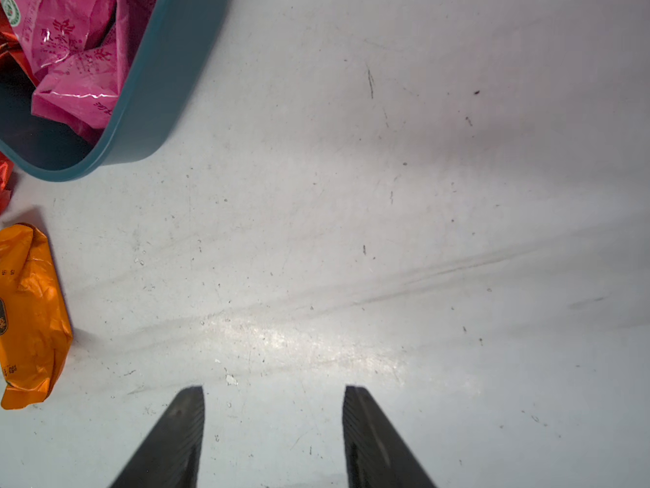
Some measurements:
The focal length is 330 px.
Input: what sideways move puts the gripper in line with the orange-yellow tea bag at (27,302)? Measure in millimetres.
Output: 199 mm to the left.
Input: Still short of the orange-yellow tea bag after the jaws advance 80 mm straight ahead? True or false?
Output: True.
